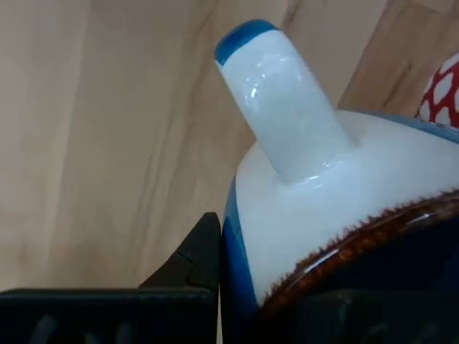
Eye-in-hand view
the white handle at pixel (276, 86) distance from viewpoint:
6.0 centimetres.
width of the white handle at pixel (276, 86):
1.6 centimetres.
